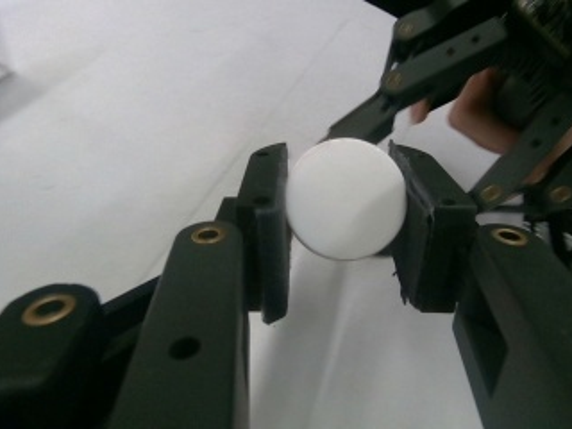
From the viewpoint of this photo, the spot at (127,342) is 70 millimetres away.
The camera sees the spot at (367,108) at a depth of 148 millimetres.
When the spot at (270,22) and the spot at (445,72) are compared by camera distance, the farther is the spot at (270,22).
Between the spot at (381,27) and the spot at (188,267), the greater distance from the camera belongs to the spot at (381,27).
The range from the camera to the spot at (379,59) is 353 millimetres.
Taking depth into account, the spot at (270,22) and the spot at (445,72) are 233 millimetres apart.
